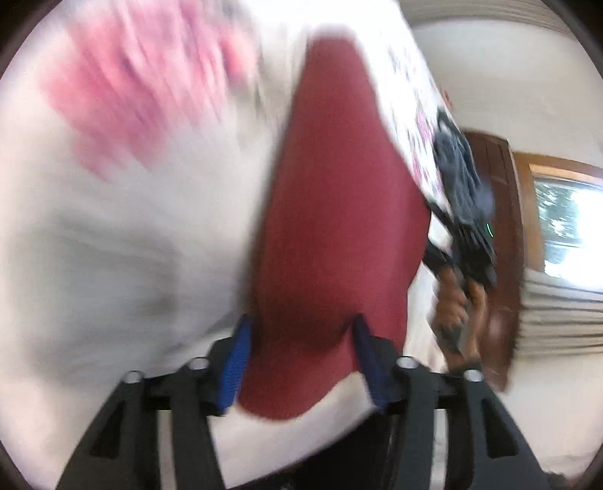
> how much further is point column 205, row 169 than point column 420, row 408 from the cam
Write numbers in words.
Two inches
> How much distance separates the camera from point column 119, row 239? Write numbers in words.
Three inches
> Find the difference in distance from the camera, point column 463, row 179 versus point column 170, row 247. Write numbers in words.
Twenty-nine inches
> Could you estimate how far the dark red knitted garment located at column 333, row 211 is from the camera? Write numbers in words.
Five inches
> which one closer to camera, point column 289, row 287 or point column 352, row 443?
Point column 289, row 287
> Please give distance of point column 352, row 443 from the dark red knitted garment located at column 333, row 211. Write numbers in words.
Seventeen inches
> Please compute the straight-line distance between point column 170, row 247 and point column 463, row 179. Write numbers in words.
Forty-four inches
